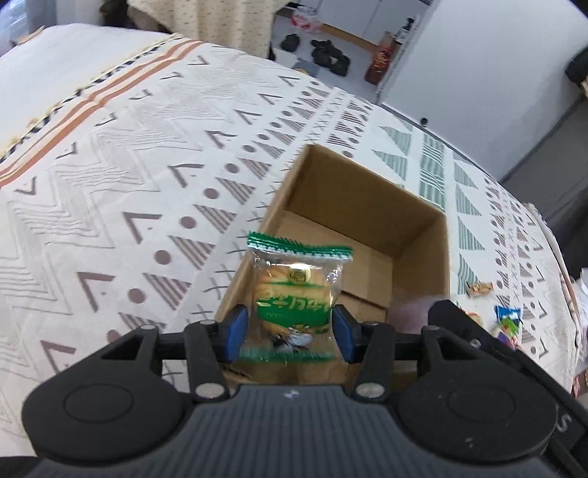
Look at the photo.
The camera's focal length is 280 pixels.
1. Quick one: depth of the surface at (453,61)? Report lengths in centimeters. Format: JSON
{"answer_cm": 95.2}
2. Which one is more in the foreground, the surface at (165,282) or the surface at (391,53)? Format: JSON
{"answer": "surface at (165,282)"}
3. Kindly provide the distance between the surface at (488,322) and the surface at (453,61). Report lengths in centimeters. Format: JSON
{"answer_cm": 131.7}
